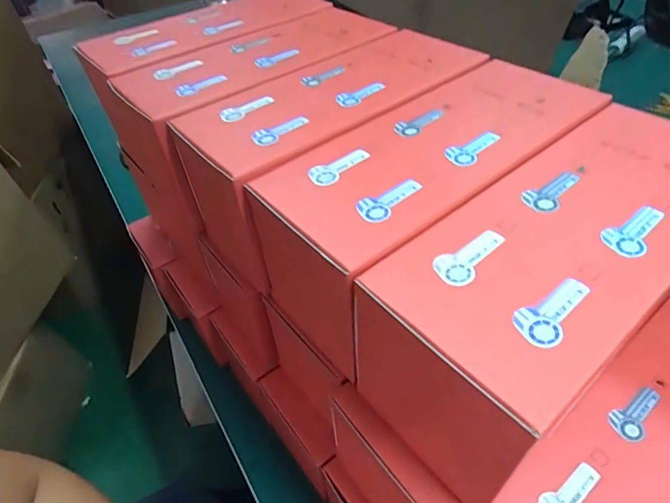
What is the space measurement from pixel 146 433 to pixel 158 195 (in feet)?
3.518

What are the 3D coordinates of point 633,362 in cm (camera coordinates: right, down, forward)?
(14.8, 5.5, 21.1)

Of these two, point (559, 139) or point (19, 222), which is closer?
point (559, 139)

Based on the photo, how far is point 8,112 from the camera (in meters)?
1.117

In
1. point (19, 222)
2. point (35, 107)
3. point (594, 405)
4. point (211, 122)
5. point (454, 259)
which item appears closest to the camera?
point (454, 259)

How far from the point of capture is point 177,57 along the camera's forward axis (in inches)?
11.41

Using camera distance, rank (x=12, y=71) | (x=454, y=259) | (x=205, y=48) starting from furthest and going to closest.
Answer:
(x=12, y=71) > (x=205, y=48) > (x=454, y=259)

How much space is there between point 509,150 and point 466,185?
0.033m

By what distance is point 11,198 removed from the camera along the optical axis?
82.0cm

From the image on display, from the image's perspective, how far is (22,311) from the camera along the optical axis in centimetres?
83.7

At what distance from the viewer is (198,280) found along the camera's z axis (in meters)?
0.365

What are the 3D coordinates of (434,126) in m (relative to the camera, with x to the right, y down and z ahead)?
(0.050, -0.063, 0.215)

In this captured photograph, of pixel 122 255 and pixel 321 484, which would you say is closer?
pixel 321 484

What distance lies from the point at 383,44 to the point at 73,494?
386 mm

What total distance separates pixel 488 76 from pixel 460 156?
0.084 meters

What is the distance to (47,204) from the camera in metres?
1.202

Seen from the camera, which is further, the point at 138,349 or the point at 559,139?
the point at 138,349

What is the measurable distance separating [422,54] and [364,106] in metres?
0.070

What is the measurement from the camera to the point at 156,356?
120.6 cm

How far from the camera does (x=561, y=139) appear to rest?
202mm

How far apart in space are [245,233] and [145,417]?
1178mm

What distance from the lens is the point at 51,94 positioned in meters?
1.191

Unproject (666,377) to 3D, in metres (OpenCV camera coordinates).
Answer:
(0.160, 0.061, 0.206)
